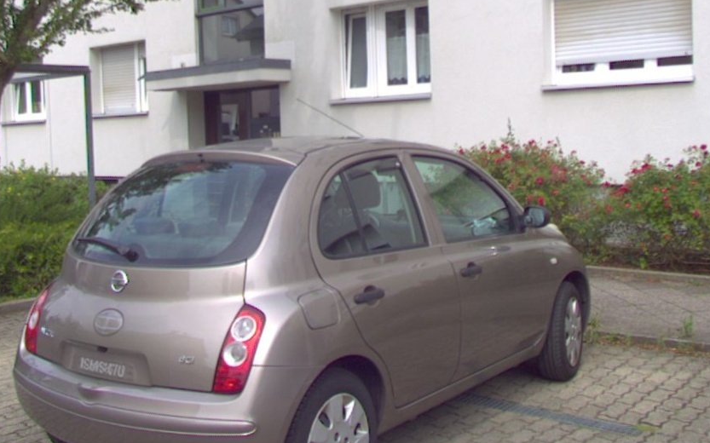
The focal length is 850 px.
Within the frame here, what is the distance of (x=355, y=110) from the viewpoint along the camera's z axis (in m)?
12.2

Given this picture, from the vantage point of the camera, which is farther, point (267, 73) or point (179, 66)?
point (179, 66)

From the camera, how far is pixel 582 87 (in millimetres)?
10086

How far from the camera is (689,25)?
31.5 feet

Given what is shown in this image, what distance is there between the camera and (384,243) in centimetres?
406

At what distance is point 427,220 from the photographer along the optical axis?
4.05 metres

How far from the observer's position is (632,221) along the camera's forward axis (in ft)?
32.4

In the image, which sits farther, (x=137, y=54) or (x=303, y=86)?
(x=137, y=54)

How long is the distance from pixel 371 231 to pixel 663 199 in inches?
188

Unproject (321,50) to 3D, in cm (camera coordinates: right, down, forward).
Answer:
(-50, -248, 1251)

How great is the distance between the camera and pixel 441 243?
4104 millimetres

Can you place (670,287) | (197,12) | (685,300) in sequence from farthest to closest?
(197,12) → (670,287) → (685,300)

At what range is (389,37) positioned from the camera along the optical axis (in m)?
12.3

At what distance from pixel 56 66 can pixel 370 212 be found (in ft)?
22.5

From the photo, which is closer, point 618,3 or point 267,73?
point 618,3

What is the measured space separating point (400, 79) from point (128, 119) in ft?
19.2

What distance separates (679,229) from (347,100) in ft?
19.3

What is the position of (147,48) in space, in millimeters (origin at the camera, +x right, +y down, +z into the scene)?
(-3783, -3056, 15062)

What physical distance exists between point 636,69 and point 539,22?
49.2 inches

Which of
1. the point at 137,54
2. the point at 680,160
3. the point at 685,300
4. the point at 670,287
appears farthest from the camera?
the point at 137,54

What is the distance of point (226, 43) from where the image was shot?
49.8ft

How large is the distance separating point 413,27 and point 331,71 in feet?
4.58

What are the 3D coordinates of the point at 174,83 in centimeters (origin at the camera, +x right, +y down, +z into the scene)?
(-295, -220, 1358)
